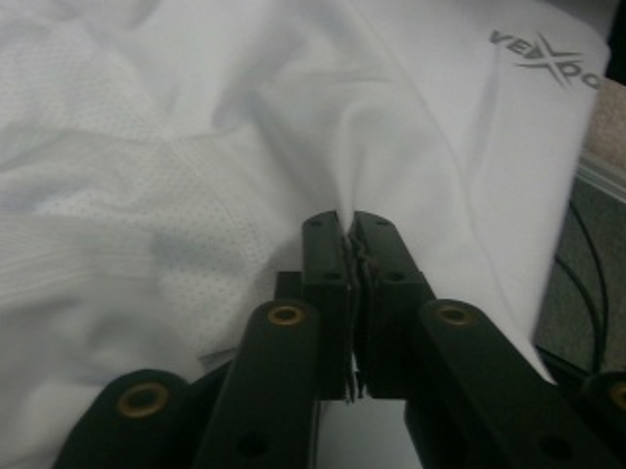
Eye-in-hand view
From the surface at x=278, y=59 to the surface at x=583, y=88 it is 12.3 cm.
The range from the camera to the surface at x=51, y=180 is 12.1 cm.
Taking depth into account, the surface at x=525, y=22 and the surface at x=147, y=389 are 20.7 cm apart.
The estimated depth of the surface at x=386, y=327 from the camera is 8.1 cm.
